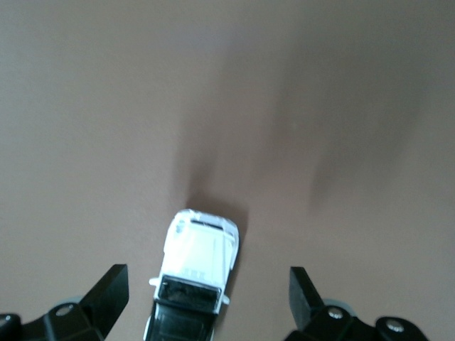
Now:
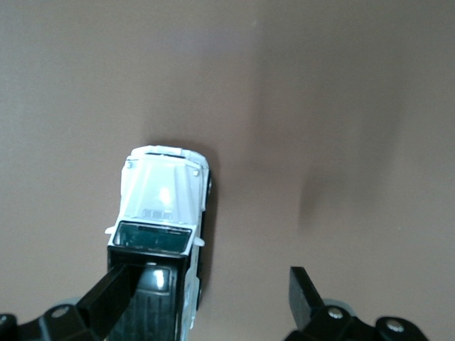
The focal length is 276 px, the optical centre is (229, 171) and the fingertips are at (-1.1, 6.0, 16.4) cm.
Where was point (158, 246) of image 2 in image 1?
[194, 301]
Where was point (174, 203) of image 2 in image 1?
[209, 266]
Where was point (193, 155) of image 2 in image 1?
[228, 226]
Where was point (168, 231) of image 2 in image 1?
[201, 288]
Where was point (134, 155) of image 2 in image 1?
[179, 219]
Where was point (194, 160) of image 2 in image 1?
[229, 230]
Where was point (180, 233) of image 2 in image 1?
[212, 291]
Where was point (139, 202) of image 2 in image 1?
[182, 263]
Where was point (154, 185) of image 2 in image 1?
[195, 250]
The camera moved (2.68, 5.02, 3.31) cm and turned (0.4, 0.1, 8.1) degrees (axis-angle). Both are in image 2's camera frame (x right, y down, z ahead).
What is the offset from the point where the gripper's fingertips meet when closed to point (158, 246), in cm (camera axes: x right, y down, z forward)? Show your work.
In image 1: (194, 301)
Lens distortion: small
With the camera's turn undone = (194, 301) rotated by (-0.4, -0.1, -8.1) degrees = (212, 307)
Shift in y = 307 - 246 = 61 px
Pixels from centre = 307 - 171 = 136 px
Depth = (focal length * move down - pixels from centre * move ahead) / shift = (276 * 5.02 - 136 * 3.31) / 61 = (1385.52 - 450.16) / 61 = 935.36 / 61 = 15.3 cm
Right of the camera = (x - centre x) * depth / focal length = (158 - 229) * 15.3 / 276 = -3.9 cm
Down from the camera = (y - centre y) * depth / focal length = (246 - 171) * 15.3 / 276 = 4.2 cm
Offset = (right, down, depth) - fingertips = (-3.9, 4.2, 15.3) - (-1.1, 6.0, 16.4) = (-2.8, -1.8, -1.1) cm
Between the fingers? no
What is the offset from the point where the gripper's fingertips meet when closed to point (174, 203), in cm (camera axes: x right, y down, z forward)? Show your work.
In image 1: (209, 266)
Lens distortion: small
With the camera's turn undone = (209, 266) rotated by (-0.4, -0.1, -8.1) degrees = (222, 270)
Shift in y = 270 - 203 = 67 px
Pixels from centre = 270 - 171 = 99 px
Depth = (focal length * move down - pixels from centre * move ahead) / shift = (276 * 5.02 - 99 * 3.31) / 67 = (1385.52 - 327.69) / 67 = 1057.83 / 67 = 15.8 cm
Right of the camera = (x - centre x) * depth / focal length = (174 - 229) * 15.8 / 276 = -3.1 cm
Down from the camera = (y - centre y) * depth / focal length = (203 - 171) * 15.8 / 276 = 1.8 cm
Offset = (right, down, depth) - fingertips = (-3.1, 1.8, 15.8) - (-1.1, 6.0, 16.4) = (-2.0, -4.2, -0.6) cm
Between the fingers? no
